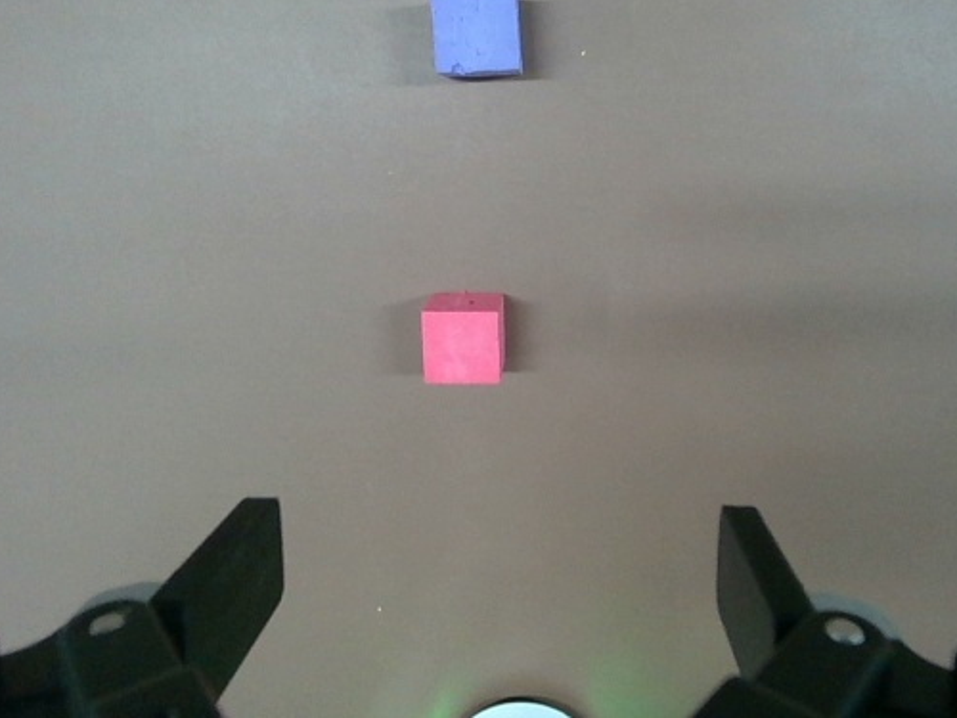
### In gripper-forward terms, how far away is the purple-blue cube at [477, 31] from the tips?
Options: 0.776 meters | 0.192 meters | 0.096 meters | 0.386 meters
0.386 meters

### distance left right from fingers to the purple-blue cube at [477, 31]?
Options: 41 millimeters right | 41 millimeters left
41 millimeters left

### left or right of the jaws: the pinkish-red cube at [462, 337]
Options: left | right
left

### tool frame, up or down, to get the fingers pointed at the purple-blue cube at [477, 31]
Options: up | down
up

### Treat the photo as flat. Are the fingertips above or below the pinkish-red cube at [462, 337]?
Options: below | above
below

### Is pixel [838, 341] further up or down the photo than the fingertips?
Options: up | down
up

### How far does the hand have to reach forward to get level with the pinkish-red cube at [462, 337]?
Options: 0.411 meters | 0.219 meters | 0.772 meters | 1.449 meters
0.411 meters

